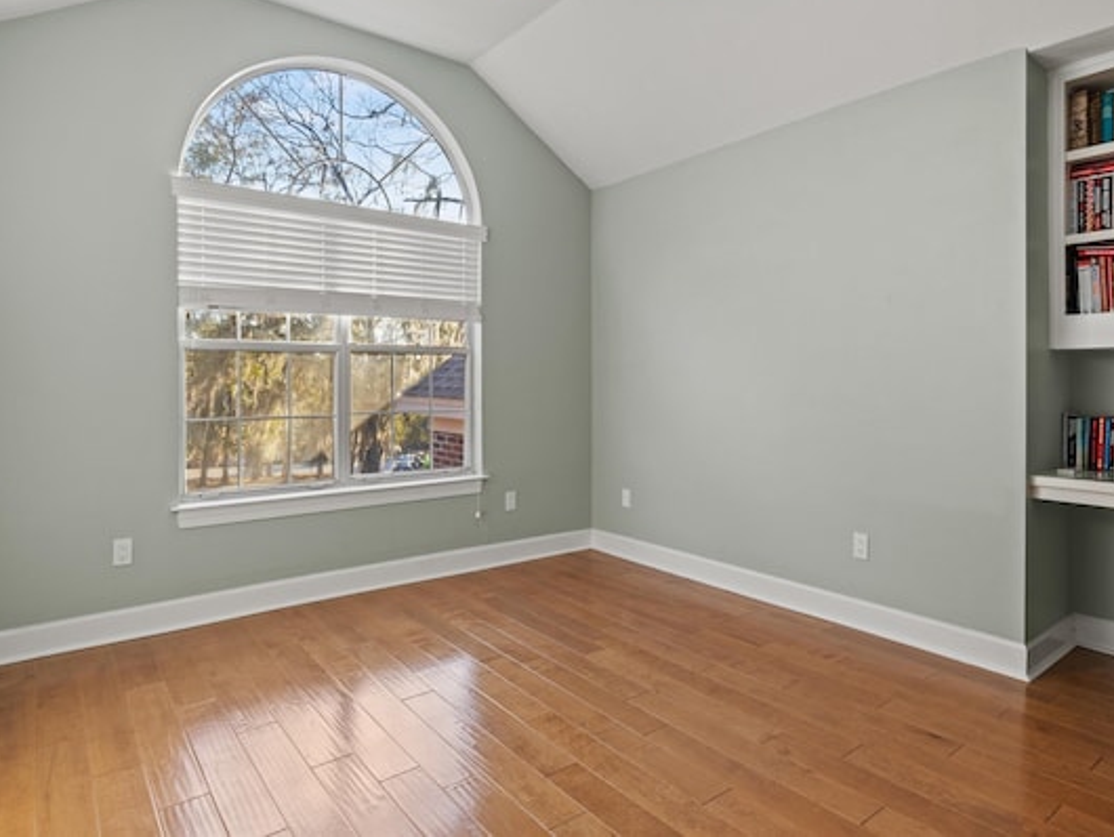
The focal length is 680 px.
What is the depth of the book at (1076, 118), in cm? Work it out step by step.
Endpoints: (1078, 87), (1077, 149)
Real size ~ 25.6 cm
Size in the image = sqrt((1078 - 1077)**2 + (149 - 87)**2) = 62 px
Depth = focal length * real size / size in the image = 680 * 25.6 / 62 = 280.8 cm
